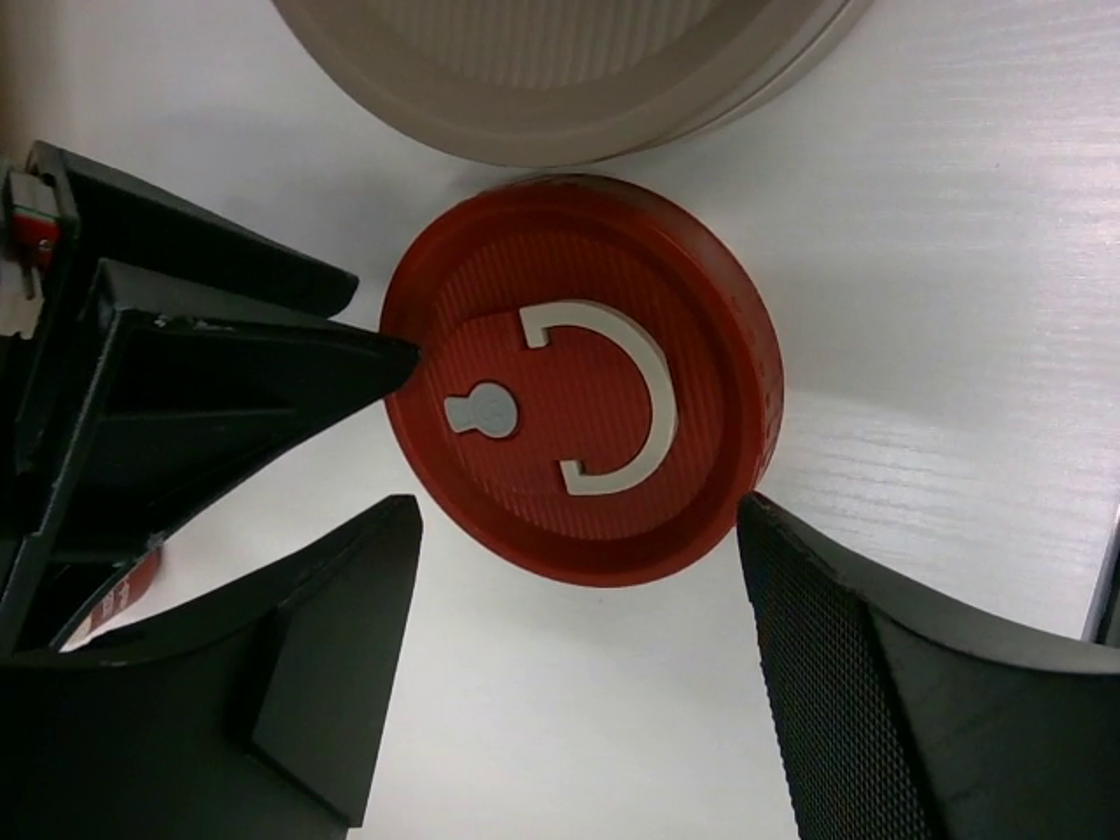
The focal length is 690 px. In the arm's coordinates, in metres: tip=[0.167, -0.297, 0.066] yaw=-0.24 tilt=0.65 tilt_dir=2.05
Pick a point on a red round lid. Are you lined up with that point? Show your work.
Red round lid: pixel (585, 415)
Spot straight below the gripper: (637, 445)
Offset right in the picture ≈ -0.015 m
Offset up in the picture ≈ 0.007 m
Picture right, in the arm's axes = (cos(yaw), sin(yaw)) = (cos(-0.24), sin(-0.24)) = (0.971, -0.238)
Picture up, in the arm's axes = (-sin(yaw), cos(yaw)) = (0.238, 0.971)
Move = offset right · picture right + offset up · picture up = -0.015 · (0.971, -0.238) + 0.007 · (0.238, 0.971) = (-0.013, 0.010) m
New position = tip + move = (0.167, -0.297) + (-0.013, 0.010) = (0.154, -0.287) m
Length of the move = √((-0.013)² + 0.010²) = 0.016 m
Lined up (within 0.02 m)? 0.016 < 0.02, so yes
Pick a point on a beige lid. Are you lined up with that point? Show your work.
Beige lid: pixel (518, 83)
Spot straight below the gripper: (637, 445)
Offset right in the picture ≈ -0.006 m
Offset up in the picture ≈ 0.084 m
Picture right, in the arm's axes = (cos(yaw), sin(yaw)) = (cos(-0.24), sin(-0.24)) = (0.971, -0.238)
Picture up, in the arm's axes = (-sin(yaw), cos(yaw)) = (0.238, 0.971)
Move = offset right · picture right + offset up · picture up = -0.006 · (0.971, -0.238) + 0.084 · (0.238, 0.971) = (0.014, 0.083) m
New position = tip + move = (0.167, -0.297) + (0.014, 0.083) = (0.181, -0.214) m
Length of the move = √(0.014² + 0.083²) = 0.084 m
Lined up (within 0.02 m)? 0.084 ≥ 0.02, so no
